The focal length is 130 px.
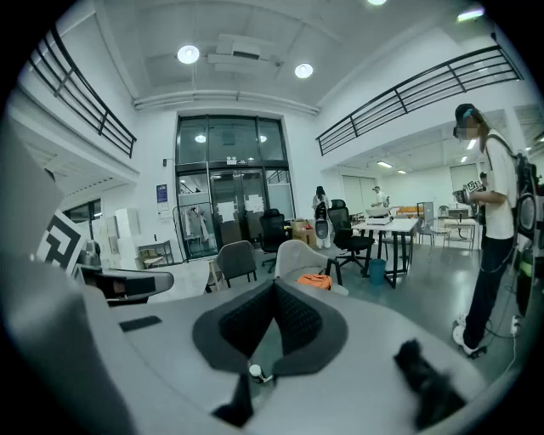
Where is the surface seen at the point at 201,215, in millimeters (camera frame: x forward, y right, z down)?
(2819, -1762, -63)

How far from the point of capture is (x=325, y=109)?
146.18 inches

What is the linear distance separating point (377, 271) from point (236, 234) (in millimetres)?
3368

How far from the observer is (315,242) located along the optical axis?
342.1 centimetres

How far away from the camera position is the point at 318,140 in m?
4.359

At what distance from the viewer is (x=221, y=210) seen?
3.485 metres

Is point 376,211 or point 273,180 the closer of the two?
point 376,211

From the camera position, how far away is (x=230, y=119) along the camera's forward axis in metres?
3.605

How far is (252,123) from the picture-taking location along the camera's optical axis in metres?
3.883

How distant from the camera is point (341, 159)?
11.564 ft

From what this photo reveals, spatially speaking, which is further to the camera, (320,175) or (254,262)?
(320,175)

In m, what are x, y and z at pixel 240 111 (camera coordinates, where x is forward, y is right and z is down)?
(3.460, -1.152, -3.519)

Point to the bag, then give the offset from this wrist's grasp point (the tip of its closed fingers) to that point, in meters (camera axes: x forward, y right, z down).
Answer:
[316, 279], offset (0.833, 0.338, 0.440)

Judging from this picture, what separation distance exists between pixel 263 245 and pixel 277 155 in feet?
10.727

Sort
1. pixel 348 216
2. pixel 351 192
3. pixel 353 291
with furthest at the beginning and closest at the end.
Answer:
pixel 351 192
pixel 348 216
pixel 353 291

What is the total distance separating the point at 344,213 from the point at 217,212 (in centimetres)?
316.0

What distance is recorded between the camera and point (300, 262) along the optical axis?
1116 mm

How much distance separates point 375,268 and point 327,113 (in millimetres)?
5038
